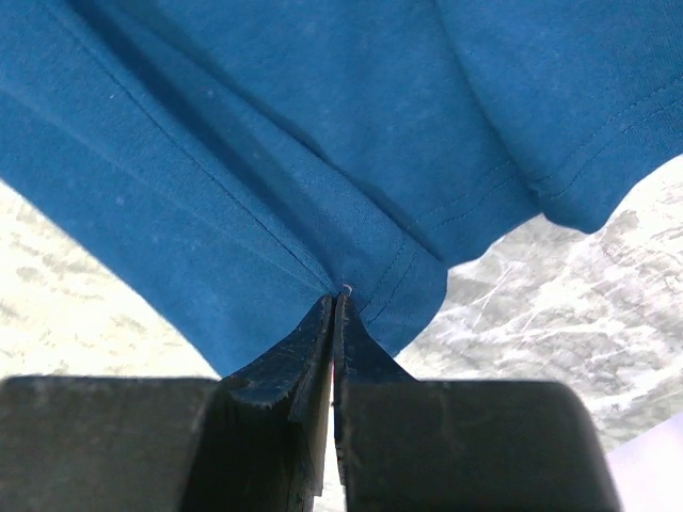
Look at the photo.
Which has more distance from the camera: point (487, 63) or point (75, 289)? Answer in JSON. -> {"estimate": "point (75, 289)"}
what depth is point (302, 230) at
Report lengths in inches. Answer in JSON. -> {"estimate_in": 6.1}
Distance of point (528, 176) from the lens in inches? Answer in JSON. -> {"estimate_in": 5.5}
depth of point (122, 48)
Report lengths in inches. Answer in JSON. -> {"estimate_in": 5.1}
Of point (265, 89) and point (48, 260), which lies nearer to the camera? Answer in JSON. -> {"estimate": "point (265, 89)"}
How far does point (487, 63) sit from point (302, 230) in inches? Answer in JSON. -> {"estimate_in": 3.2}
